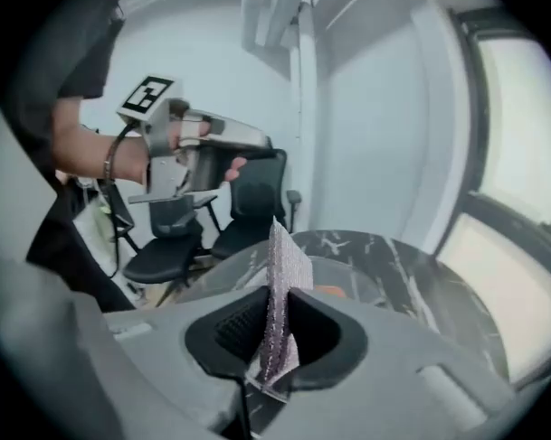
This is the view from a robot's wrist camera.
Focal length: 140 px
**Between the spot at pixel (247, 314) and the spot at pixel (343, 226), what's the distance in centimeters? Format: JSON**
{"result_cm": 87.8}

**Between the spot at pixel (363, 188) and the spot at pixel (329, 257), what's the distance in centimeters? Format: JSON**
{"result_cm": 46.9}

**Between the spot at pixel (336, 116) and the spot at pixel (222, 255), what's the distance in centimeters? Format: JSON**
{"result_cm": 113.1}

